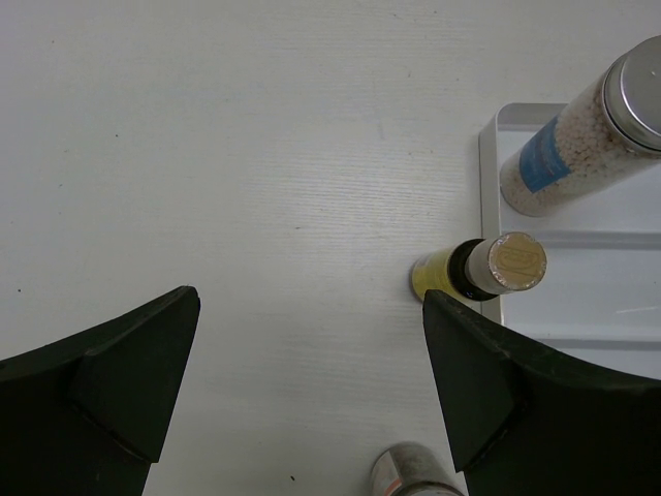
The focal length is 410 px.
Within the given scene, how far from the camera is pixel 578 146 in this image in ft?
0.77

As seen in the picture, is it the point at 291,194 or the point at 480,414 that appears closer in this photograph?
the point at 480,414

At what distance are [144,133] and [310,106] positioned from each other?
15.0cm

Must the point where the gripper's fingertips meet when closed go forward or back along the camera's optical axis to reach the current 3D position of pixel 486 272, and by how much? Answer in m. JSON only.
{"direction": "forward", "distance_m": 0.041}

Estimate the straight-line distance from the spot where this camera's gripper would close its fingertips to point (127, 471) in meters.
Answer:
0.08

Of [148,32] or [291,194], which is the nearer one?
[291,194]

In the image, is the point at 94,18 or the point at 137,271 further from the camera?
the point at 94,18

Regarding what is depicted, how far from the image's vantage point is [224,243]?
13.59 inches

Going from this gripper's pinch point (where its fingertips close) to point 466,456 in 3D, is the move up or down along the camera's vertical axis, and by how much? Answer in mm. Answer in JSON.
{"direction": "down", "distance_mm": 36}

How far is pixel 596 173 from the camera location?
23.9cm

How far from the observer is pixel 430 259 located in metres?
0.29

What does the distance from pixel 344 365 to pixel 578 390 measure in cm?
28.2

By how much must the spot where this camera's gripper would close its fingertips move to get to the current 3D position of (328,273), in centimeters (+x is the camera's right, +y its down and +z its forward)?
(1.1, 0.1, 19.0)

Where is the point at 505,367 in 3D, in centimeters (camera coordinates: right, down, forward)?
(3.7, 2.3, 8.1)

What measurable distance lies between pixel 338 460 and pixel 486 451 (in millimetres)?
260

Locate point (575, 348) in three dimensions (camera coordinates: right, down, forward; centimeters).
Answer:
(20.3, 7.8, 32.2)

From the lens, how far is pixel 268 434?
1.064 feet

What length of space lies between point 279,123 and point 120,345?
0.30 metres

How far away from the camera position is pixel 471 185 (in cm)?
34.7

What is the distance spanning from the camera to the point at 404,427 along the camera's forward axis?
323mm

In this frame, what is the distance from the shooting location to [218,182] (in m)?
0.35

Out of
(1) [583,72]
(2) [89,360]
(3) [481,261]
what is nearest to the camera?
(2) [89,360]

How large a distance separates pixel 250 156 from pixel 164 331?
10.12 inches

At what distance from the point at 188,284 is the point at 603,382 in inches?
12.59

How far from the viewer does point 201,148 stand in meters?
0.36

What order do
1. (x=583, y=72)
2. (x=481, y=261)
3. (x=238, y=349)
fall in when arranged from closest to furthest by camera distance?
(x=481, y=261) → (x=238, y=349) → (x=583, y=72)

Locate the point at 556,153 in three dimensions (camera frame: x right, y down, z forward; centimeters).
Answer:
(14.8, -6.2, 25.4)
